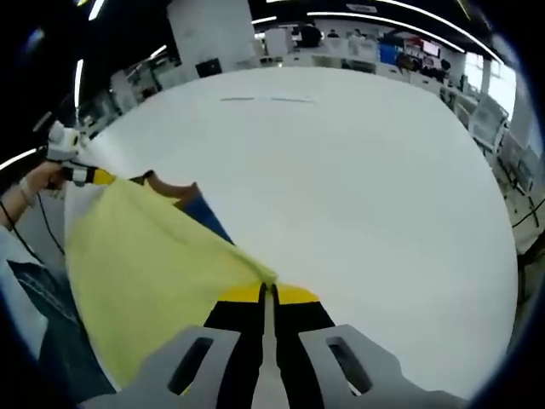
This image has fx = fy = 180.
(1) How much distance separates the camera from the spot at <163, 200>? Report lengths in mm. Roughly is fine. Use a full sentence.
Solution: In camera coordinates, the spot at <163, 200> has a depth of 192 mm.
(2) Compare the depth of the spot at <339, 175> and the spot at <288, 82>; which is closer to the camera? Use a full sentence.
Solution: Between the spot at <339, 175> and the spot at <288, 82>, the lens is nearest to the spot at <339, 175>.
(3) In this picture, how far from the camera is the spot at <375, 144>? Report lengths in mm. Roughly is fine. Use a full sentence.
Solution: The z-distance from the camera to the spot at <375, 144> is 209 mm.
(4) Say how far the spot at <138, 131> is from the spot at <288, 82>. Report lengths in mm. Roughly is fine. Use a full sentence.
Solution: The spot at <288, 82> lies at a distance from the spot at <138, 131> of about 548 mm.
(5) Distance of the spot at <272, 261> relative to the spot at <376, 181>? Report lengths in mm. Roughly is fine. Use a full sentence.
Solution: distance from the spot at <376, 181> to the spot at <272, 261> is roughly 135 mm
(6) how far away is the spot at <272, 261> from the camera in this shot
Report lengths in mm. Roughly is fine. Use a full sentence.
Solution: From the lens, the spot at <272, 261> is about 131 mm away.
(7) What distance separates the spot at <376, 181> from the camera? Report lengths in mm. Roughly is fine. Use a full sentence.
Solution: The scene depth at the spot at <376, 181> is 166 mm.
